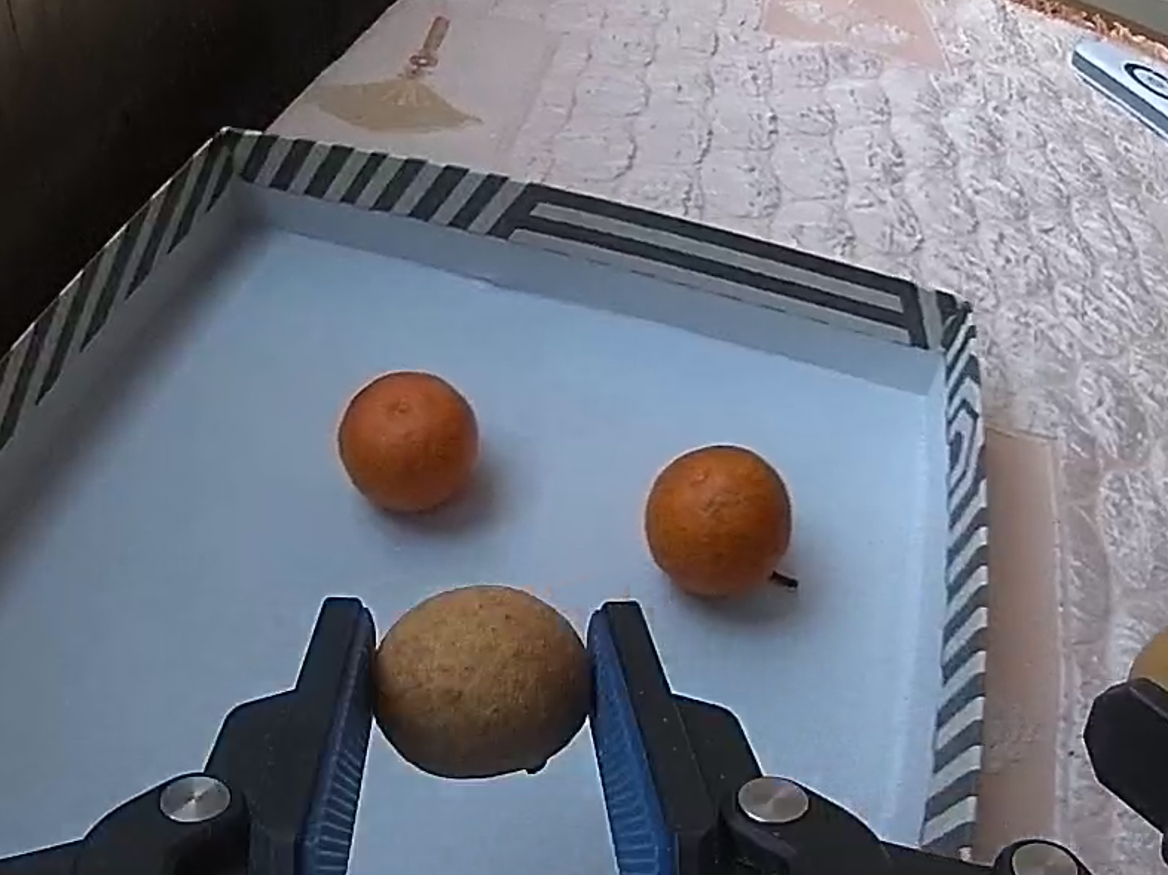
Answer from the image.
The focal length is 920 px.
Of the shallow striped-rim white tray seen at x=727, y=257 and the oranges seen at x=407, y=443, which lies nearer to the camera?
the oranges
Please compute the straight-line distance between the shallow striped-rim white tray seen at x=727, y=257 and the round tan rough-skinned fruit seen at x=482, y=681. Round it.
6 inches
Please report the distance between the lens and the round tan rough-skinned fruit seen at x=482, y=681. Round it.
4 inches
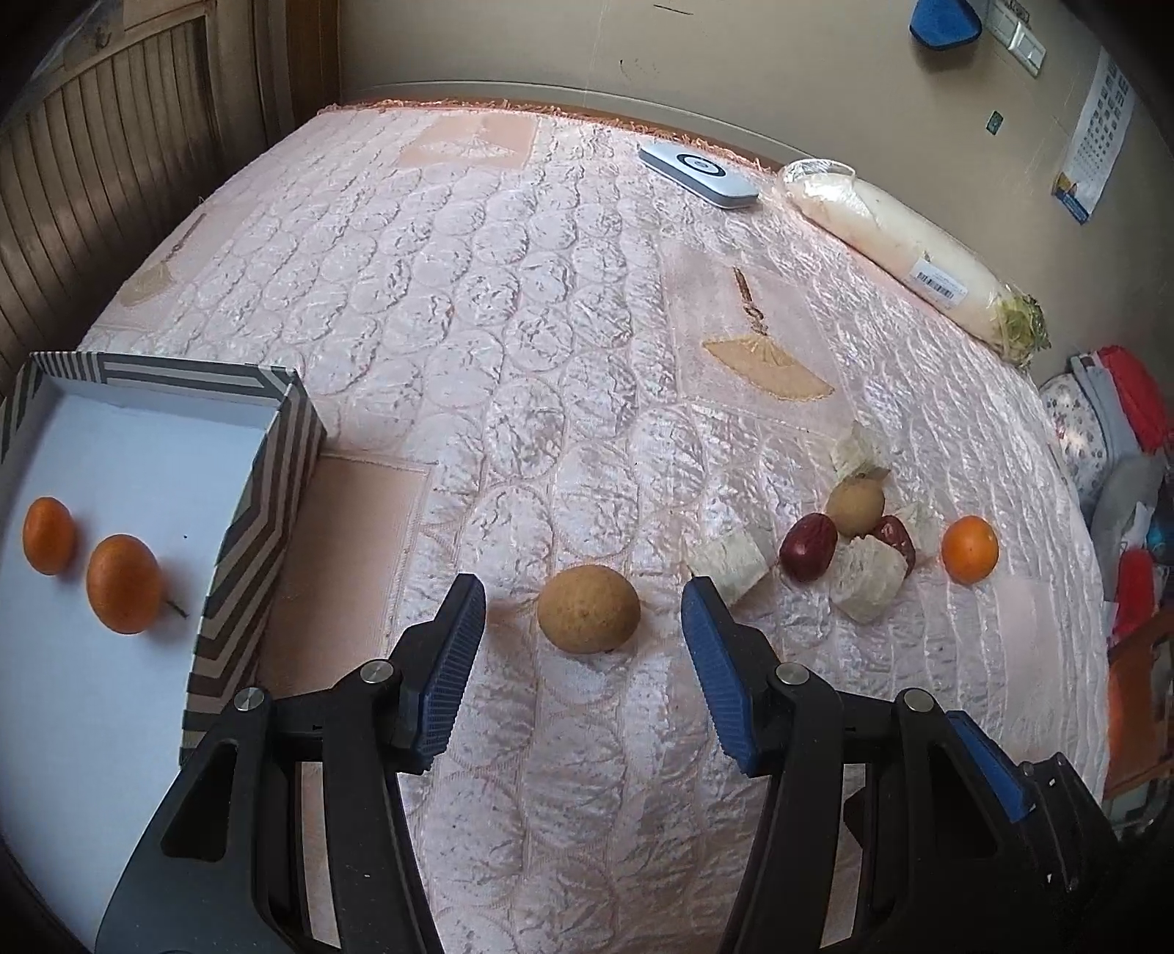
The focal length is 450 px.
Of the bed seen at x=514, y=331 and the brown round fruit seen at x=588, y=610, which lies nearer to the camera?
the brown round fruit
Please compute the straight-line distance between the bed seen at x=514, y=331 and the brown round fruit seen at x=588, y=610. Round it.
5 inches
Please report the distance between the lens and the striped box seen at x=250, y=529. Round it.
4 inches
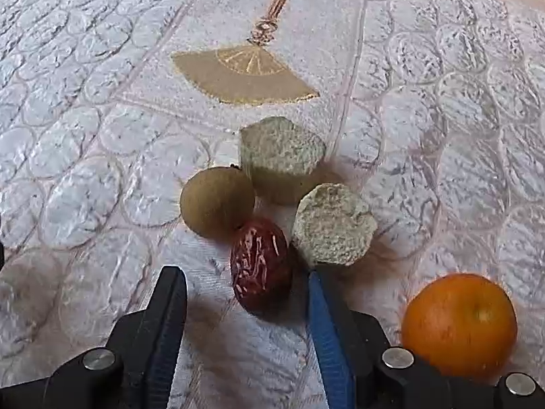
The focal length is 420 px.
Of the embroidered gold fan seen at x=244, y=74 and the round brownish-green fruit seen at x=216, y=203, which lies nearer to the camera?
the round brownish-green fruit
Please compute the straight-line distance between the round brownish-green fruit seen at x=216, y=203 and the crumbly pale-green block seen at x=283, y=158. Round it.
1 inch
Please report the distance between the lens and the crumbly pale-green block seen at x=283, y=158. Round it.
5 inches
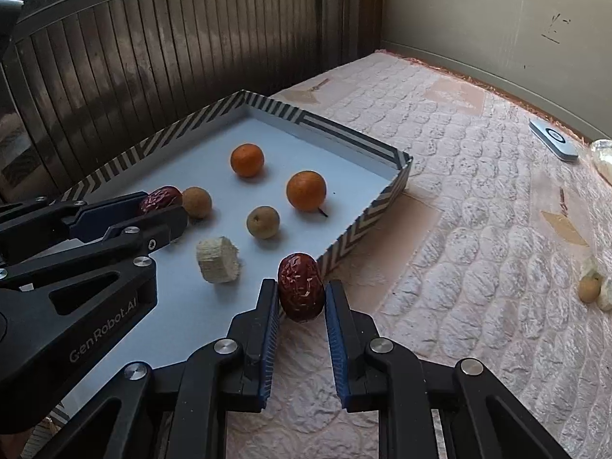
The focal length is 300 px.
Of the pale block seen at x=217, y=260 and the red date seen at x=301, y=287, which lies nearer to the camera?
the red date
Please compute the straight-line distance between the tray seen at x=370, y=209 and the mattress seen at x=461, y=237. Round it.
4 inches
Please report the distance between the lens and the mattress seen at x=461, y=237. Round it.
9 inches
